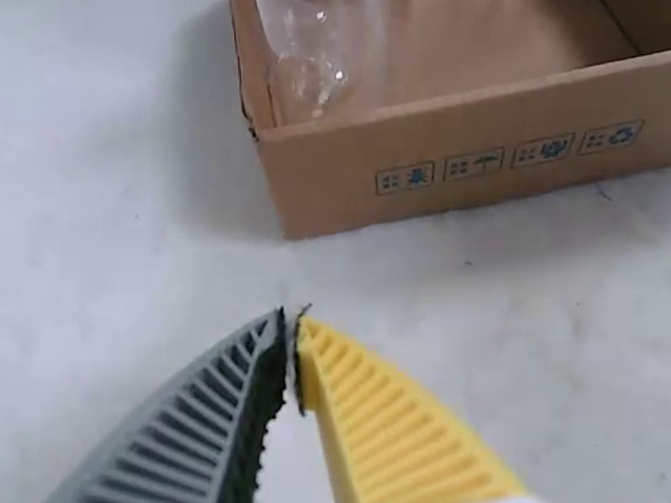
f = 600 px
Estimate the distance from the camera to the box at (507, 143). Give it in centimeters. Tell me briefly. About 18.7 centimetres.
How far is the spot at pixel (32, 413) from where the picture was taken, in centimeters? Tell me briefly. I'd estimate 19.2 centimetres.
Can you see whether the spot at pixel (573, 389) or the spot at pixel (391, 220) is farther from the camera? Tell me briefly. The spot at pixel (391, 220), by depth.
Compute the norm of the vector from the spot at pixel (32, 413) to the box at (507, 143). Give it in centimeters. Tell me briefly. I get 17.3 centimetres.
